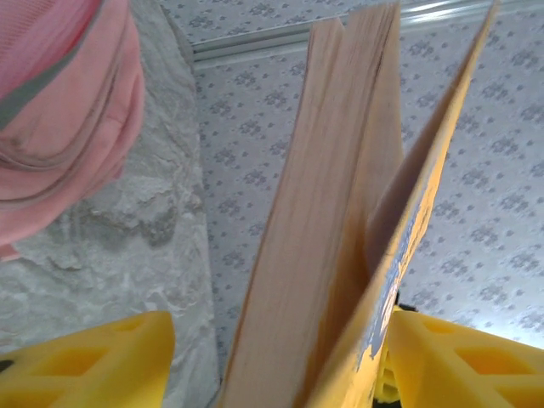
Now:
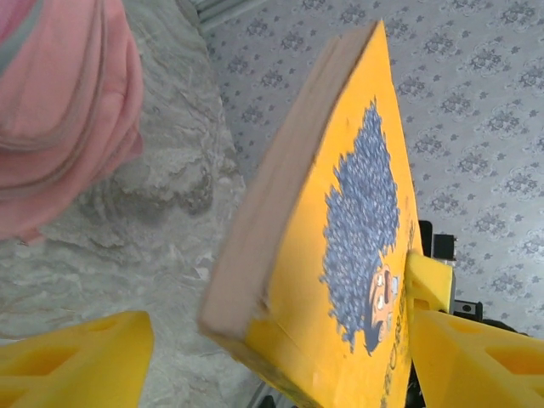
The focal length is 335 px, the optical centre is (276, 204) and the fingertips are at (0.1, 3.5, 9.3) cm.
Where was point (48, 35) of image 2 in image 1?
[77, 63]
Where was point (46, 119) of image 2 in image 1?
[57, 141]
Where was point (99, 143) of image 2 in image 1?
[91, 166]
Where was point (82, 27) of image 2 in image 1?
[107, 59]
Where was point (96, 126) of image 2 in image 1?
[92, 150]
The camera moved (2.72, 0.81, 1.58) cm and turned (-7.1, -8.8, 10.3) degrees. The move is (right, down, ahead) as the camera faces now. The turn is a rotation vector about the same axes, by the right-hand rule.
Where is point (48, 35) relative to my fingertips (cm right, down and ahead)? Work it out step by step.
Match in image 1: (77, 63)
Lens distortion: small
Corrected for the turn = (77, 63) rotated by (7.1, 8.8, -10.3) degrees = (109, 59)
Disparity in x = 109 - 48 = 61 px
Pixels from centre = 109 - 276 = -167 px
Depth = (focal length × move right - pixels from centre × move ahead) / disparity = (335 × 2.72 - (-167) × 1.58) / 61 = (911.2 - (-263.86)) / 61 = 1175.06 / 61 = 19.3 cm
Right of the camera ≈ -13.3 cm
Down from the camera ≈ -9.9 cm
Offset = (right, down, depth) - fingertips = (-13.3, -9.9, 19.3) - (0.1, 3.5, 9.3) = (-13.4, -13.4, 10.0) cm
If I closed now, would that point be between the fingertips? no
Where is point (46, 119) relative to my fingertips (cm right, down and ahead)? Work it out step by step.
Match in image 1: (57, 141)
Lens distortion: small
Corrected for the turn = (57, 141) rotated by (7.1, 8.8, -10.3) degrees = (110, 138)
Disparity in x = 110 - 46 = 64 px
Pixels from centre = 110 - 276 = -166 px
Depth = (focal length × move right - pixels from centre × move ahead) / disparity = (335 × 2.72 - (-166) × 1.58) / 64 = (911.2 - (-262.28)) / 64 = 1173.48 / 64 = 18.3 cm
Right of the camera ≈ -12.8 cm
Down from the camera ≈ -4.7 cm
Offset = (right, down, depth) - fingertips = (-12.8, -4.7, 18.3) - (0.1, 3.5, 9.3) = (-12.9, -8.2, 9.0) cm
If I closed now, would that point be between the fingertips? no
